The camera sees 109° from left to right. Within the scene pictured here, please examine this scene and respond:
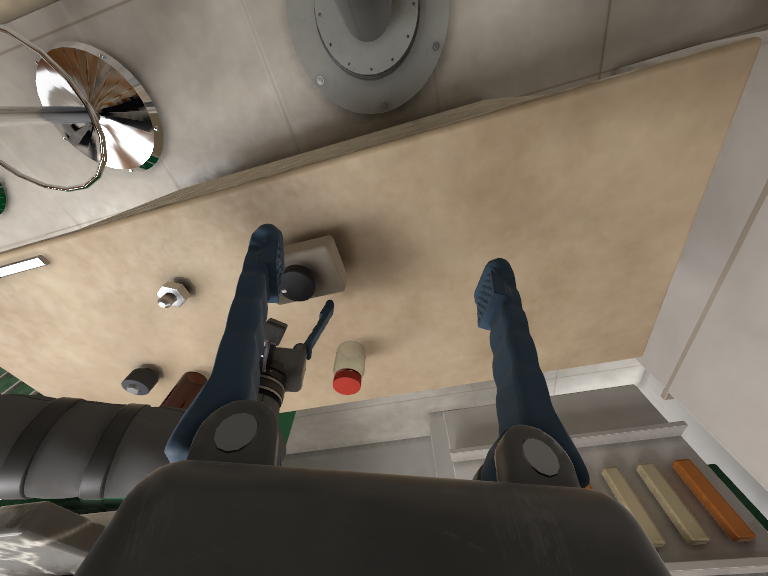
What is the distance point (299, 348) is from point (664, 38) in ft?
5.211

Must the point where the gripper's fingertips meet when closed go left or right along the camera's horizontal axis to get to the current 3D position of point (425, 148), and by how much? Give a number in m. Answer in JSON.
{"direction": "right", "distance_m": 0.062}

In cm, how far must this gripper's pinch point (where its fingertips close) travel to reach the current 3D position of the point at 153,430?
26.5

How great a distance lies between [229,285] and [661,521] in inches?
77.10

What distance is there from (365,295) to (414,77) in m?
0.907

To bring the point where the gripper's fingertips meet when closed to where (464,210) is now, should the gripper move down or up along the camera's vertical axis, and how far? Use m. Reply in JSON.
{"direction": "up", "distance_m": 0.115}

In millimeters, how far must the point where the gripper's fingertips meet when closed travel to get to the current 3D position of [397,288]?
373

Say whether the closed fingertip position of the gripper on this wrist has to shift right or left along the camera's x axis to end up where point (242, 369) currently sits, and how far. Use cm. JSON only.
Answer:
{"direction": "left", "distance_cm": 4.3}

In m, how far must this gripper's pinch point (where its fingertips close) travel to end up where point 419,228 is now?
0.320

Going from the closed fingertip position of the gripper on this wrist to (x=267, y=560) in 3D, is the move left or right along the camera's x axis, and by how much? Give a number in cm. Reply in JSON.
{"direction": "left", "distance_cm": 1.8}

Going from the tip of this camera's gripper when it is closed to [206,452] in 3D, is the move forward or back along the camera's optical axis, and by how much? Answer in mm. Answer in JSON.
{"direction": "back", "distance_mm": 116}

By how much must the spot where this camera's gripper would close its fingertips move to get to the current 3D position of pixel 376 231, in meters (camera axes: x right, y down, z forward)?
(-0.014, -0.084, 0.305)

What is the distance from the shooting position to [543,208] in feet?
1.503

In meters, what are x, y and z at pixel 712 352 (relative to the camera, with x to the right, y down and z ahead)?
(1.053, 0.207, 0.874)

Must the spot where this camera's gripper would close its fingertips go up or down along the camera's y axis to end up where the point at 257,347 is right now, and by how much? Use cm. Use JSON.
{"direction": "down", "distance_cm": 3.8}

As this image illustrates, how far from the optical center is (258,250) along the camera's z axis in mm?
143

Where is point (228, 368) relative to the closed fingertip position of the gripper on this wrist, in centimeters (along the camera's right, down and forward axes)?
(-4.7, 4.0, -9.5)

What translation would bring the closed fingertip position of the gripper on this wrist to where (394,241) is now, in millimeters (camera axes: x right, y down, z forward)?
(18, -68, 315)

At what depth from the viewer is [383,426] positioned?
233.3cm

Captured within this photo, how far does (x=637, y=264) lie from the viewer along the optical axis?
0.516 m
